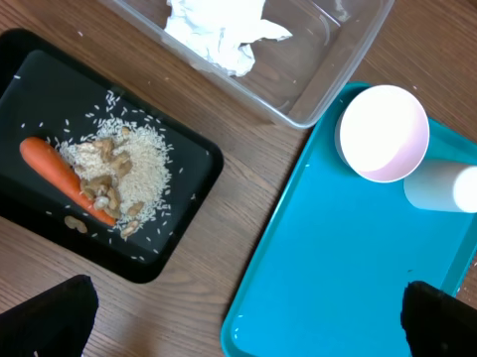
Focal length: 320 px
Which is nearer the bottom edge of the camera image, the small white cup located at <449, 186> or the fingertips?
The fingertips
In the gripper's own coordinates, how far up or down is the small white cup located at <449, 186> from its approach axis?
Down: 10.6 cm
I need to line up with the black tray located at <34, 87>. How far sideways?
Left: 25.2 cm
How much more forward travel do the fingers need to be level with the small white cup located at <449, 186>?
Approximately 27.3 cm
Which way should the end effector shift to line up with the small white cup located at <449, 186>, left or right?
Right
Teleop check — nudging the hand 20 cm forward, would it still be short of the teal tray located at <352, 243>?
Yes
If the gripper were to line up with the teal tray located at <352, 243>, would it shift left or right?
Right
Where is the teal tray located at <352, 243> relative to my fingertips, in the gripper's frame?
Right: 14.2 cm; down: 20.8 cm; forward: 29.7 cm
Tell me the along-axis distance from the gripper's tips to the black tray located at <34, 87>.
Approximately 30.8 cm
